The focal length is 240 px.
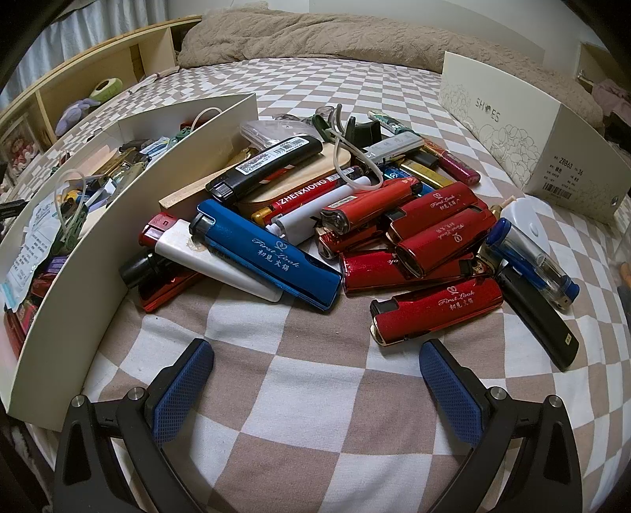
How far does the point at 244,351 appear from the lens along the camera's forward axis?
0.10m

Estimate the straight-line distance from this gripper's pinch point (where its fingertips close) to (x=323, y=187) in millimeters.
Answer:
84

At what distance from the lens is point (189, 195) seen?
0.413ft

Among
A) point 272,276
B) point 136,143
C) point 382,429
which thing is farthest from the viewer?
point 136,143

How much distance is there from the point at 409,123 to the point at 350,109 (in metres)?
0.08

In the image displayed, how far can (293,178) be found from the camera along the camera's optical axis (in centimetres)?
13.6

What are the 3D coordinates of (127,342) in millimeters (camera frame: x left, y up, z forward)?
(105, -41, 101)

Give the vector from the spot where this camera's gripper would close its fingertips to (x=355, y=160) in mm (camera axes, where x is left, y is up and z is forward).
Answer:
(-27, 111, 21)

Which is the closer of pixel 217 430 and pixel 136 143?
pixel 217 430

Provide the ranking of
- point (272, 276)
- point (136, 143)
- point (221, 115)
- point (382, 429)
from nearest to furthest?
point (382, 429) → point (272, 276) → point (221, 115) → point (136, 143)

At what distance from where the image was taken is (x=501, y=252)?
0.11 m

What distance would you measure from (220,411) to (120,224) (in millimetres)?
115

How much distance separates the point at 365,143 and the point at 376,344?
0.508 feet

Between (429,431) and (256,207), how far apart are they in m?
0.14

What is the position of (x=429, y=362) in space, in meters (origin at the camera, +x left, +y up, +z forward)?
(-0.049, -0.039, 0.089)

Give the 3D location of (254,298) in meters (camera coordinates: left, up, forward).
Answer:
(0.029, -0.014, 0.115)

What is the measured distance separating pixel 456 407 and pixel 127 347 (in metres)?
0.16

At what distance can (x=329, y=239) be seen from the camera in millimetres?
123

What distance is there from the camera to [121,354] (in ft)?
0.32

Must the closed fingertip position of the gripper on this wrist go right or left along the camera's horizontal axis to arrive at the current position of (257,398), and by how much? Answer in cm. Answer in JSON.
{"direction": "left", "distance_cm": 2.5}

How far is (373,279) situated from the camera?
113mm

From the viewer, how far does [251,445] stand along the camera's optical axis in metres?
0.08

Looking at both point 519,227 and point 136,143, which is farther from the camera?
point 136,143

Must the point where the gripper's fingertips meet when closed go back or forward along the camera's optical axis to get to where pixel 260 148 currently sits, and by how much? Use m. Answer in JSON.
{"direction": "forward", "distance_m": 0.037}

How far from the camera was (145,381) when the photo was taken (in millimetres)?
89

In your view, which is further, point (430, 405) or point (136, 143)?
point (136, 143)

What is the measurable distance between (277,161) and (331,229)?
55 millimetres
